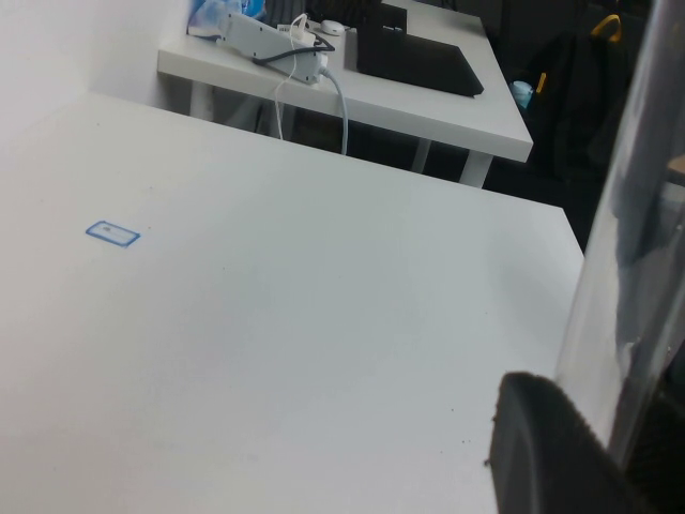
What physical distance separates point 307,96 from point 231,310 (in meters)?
0.491

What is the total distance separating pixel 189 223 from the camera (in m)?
0.510

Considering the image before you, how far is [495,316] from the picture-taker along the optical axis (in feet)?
1.684

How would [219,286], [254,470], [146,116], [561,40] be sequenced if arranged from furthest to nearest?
[561,40] > [146,116] > [219,286] > [254,470]

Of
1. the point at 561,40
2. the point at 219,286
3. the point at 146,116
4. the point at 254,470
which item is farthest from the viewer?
the point at 561,40

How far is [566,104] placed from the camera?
136.5 cm

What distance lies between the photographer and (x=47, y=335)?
1.233ft

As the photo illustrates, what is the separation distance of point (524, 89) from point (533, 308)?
857 mm

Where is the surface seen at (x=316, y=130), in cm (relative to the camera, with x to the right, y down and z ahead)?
(-4.1, -19.1, 93.8)

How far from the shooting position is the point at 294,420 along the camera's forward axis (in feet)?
1.222

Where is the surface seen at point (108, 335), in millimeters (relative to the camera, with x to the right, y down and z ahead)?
(-140, 43, 388)

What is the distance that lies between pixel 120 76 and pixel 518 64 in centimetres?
90.9

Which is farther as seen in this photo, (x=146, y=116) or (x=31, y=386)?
(x=146, y=116)

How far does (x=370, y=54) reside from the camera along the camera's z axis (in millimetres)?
1002

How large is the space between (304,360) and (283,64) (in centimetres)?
55.9

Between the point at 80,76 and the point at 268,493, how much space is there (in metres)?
0.489

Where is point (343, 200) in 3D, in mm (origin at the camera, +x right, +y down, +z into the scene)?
(-1, -58, 606)

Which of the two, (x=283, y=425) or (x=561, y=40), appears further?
(x=561, y=40)

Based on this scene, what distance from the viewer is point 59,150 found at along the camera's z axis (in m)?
0.549

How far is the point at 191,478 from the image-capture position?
324mm

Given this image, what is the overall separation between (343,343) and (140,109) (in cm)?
35.4

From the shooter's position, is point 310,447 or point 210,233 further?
point 210,233

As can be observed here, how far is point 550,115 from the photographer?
138.5 cm
